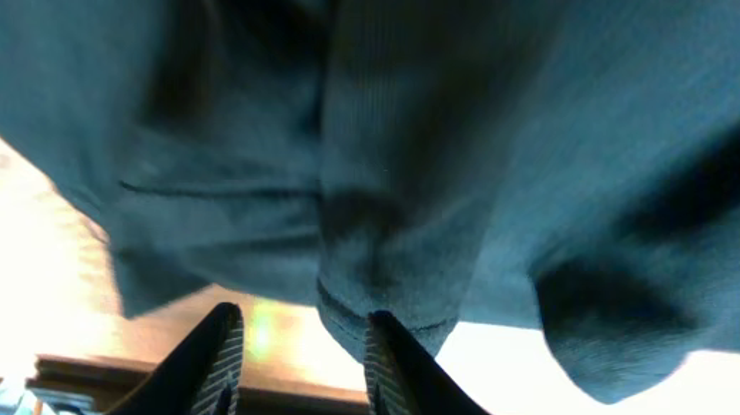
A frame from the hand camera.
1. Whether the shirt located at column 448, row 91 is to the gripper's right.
yes
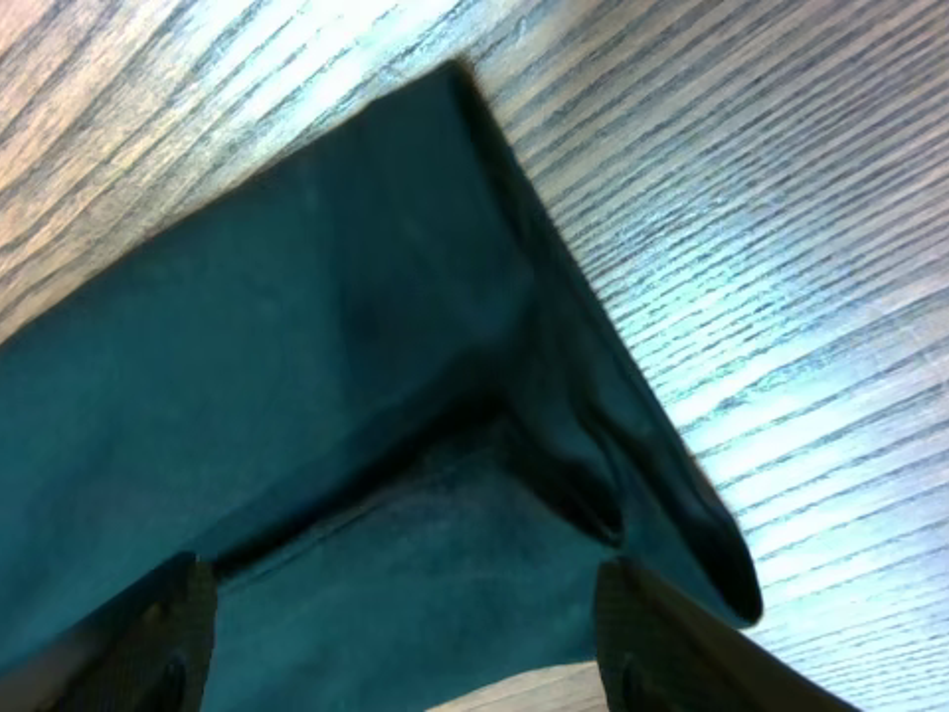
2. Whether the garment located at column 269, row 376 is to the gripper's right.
no
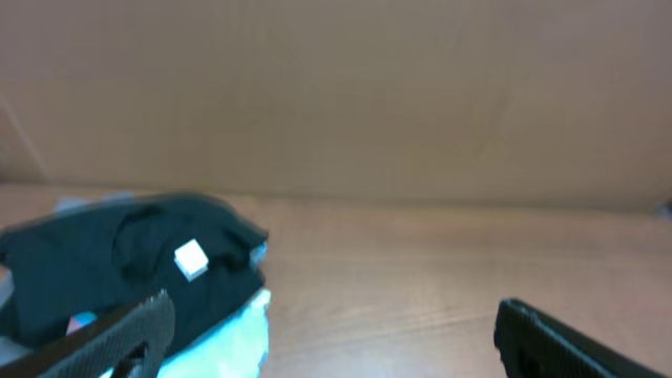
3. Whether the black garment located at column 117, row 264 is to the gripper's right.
no
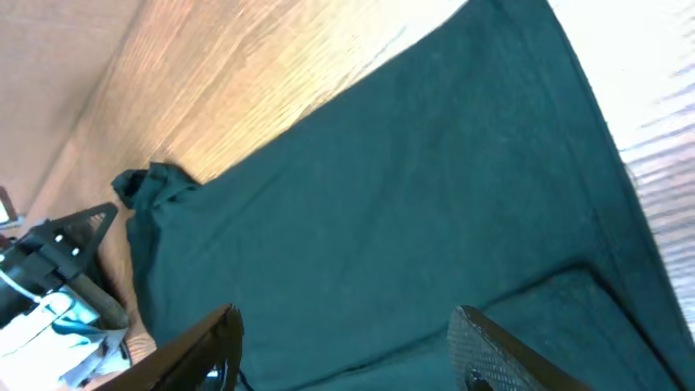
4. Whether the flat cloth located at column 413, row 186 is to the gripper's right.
yes
